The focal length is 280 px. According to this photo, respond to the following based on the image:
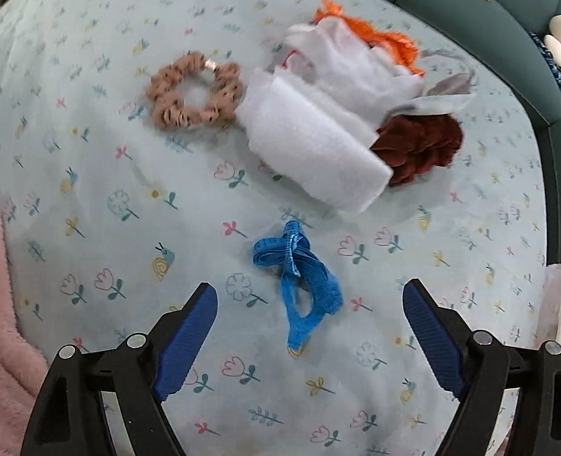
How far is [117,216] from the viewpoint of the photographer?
15.8 centimetres

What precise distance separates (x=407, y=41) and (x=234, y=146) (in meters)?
0.18

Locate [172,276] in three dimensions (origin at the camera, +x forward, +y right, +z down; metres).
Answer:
(0.158, -0.066, 0.030)

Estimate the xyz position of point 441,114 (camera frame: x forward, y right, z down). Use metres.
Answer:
(0.161, 0.115, -0.081)

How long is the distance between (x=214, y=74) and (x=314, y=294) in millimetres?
173

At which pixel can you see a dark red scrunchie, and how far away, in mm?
(421,145), 164 mm

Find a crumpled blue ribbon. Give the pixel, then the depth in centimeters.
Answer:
(299, 280), 17.0 centimeters

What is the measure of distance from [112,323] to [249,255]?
0.10 meters

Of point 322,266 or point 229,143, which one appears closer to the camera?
point 322,266

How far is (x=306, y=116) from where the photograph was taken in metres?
0.14

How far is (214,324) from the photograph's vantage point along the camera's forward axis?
6.16 inches

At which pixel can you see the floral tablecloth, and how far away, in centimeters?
(84,168), 15.9 centimeters

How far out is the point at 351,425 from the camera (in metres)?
0.15

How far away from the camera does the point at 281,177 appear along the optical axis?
0.18 metres

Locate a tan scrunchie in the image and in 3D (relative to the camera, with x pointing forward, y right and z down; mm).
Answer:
(193,94), at (186, -69, -100)

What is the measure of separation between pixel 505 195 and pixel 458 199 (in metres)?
0.09

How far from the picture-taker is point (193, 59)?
17.7cm

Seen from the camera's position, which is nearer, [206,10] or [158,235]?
[158,235]

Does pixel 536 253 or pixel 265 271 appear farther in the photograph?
pixel 536 253

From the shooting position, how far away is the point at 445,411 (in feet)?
0.54

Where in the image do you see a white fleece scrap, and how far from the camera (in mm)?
(316,141), 148 mm

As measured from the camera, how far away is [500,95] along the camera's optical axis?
0.901 feet
